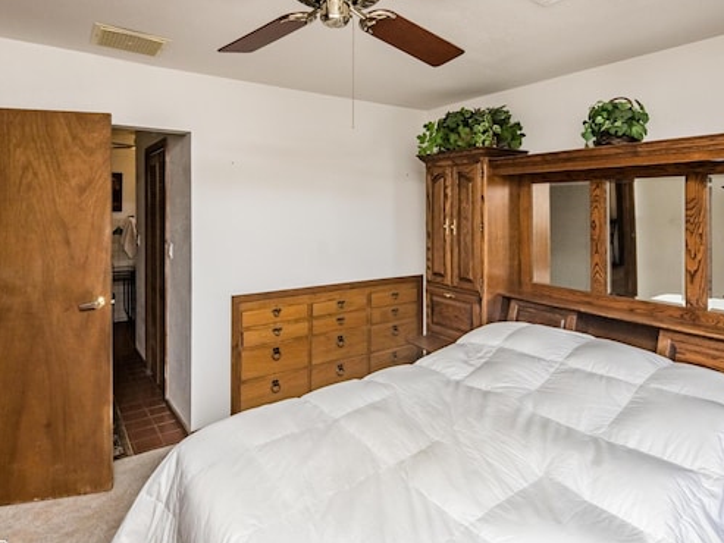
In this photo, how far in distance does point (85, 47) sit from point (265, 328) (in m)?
2.04

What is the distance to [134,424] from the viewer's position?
11.6 feet

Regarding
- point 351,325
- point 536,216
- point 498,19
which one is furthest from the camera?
point 351,325

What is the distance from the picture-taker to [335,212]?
3894 millimetres

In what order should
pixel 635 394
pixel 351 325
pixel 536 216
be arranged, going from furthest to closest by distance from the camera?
1. pixel 351 325
2. pixel 536 216
3. pixel 635 394

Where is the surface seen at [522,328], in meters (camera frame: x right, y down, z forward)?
(0.89, 0.31, 2.64)

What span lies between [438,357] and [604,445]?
0.97 meters

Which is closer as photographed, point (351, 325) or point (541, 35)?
point (541, 35)

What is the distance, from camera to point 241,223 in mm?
3429

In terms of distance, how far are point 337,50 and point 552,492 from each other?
244 cm

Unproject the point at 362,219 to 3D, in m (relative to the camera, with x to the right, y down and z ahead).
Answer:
(0.00, -0.44, 4.05)

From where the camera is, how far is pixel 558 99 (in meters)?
3.24

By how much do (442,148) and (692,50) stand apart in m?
1.55

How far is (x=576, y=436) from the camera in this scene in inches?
68.1

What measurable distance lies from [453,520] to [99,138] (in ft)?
8.22

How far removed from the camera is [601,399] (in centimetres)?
191

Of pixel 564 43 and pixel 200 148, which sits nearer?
pixel 564 43

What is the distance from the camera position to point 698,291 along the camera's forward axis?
239 cm

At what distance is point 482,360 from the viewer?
2.45 metres

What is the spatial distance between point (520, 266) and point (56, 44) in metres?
3.14

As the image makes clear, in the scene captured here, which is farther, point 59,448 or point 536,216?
point 536,216

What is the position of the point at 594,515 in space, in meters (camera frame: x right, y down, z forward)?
(0.64, 0.68, 1.33)

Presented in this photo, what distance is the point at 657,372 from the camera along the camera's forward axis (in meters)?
2.05
